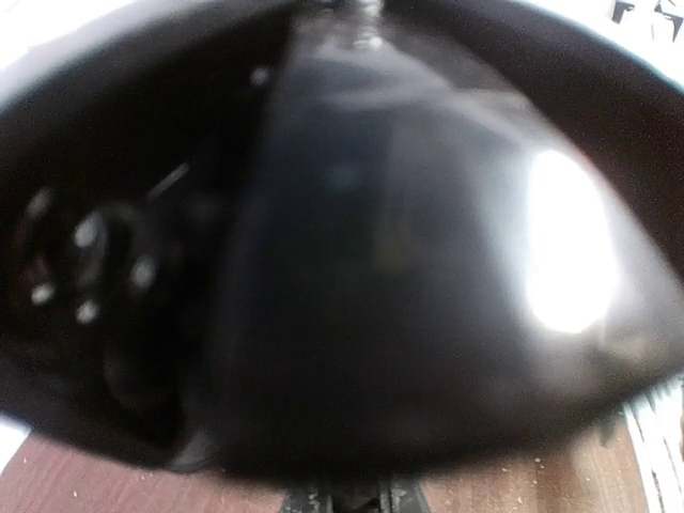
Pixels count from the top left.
Measured from the camera, the spot at pixel x=501, y=486 is 0.261 meters away.
Compared with the spot at pixel x=557, y=490, the spot at pixel x=189, y=470 is farther from the lens by 0.045 meters.
Judging by eye, the spot at pixel x=534, y=465 is 0.271 meters from the camera.
